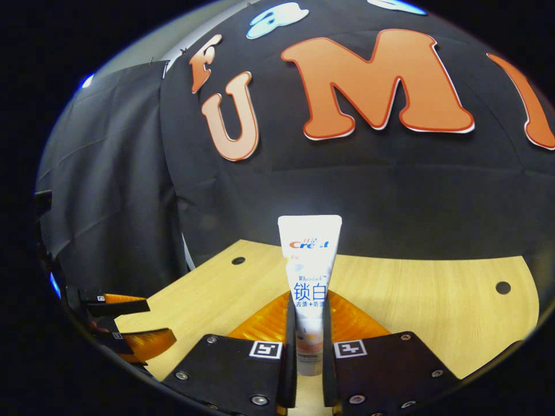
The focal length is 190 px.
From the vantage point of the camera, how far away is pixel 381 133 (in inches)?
10.17

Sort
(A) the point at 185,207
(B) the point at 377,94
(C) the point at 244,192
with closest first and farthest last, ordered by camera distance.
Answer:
(B) the point at 377,94 → (C) the point at 244,192 → (A) the point at 185,207

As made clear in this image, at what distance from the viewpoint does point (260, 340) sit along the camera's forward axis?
75mm

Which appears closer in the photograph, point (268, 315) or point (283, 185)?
point (268, 315)

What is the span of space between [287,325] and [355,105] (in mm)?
345

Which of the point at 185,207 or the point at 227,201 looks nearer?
the point at 227,201

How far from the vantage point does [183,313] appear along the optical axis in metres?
0.373

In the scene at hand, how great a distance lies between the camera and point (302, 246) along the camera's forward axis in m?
0.113

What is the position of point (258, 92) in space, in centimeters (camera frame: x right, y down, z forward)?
(-5.8, -30.8, 36.1)

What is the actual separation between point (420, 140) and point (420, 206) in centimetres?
14.5

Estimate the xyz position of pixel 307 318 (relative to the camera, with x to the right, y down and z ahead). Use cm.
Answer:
(1.8, 8.9, 11.1)

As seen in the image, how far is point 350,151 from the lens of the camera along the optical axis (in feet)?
1.026

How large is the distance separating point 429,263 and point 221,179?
674mm

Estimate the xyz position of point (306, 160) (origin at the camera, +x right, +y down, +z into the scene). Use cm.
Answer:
(5.9, -11.6, 38.5)

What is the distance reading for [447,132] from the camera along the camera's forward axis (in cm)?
17.5

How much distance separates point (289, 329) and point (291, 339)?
0.011 meters

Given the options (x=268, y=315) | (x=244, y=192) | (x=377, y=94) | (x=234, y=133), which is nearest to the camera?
(x=268, y=315)

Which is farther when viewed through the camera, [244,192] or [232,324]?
[244,192]

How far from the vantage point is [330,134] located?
1.039 feet

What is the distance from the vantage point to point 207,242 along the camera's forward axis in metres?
0.846

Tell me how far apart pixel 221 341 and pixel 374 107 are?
362 mm

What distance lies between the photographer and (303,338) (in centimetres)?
10.5

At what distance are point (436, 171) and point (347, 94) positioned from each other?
0.216m
